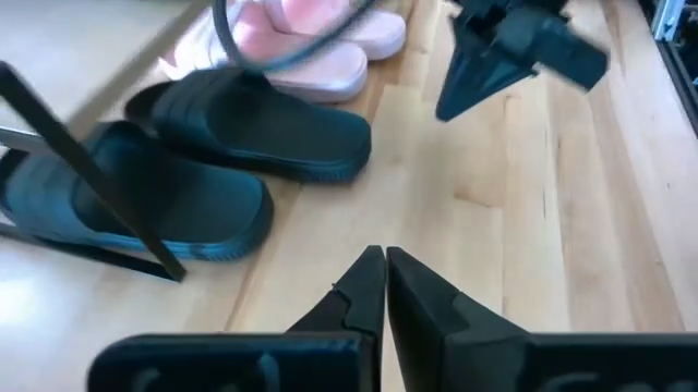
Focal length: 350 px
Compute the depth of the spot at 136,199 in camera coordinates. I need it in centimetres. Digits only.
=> 27.4
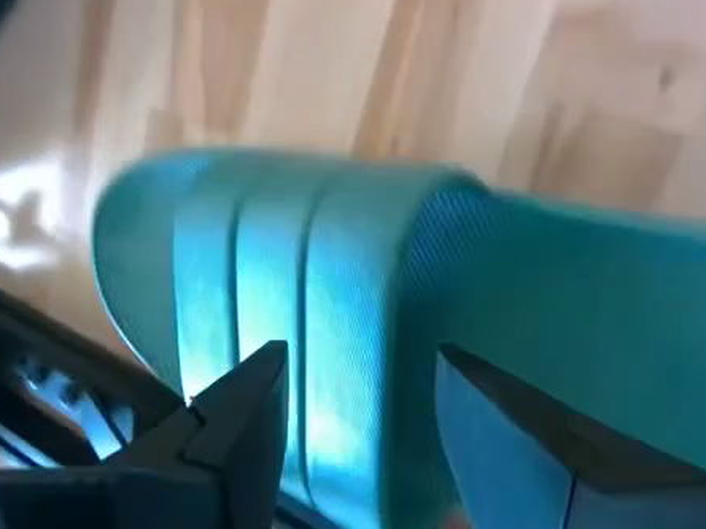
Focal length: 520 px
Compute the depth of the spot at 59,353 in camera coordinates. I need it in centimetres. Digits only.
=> 22.0
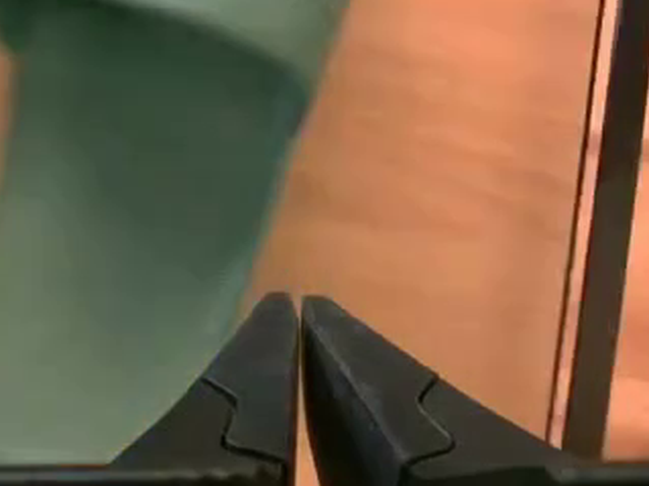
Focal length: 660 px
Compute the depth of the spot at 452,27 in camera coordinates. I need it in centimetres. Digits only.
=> 38.1
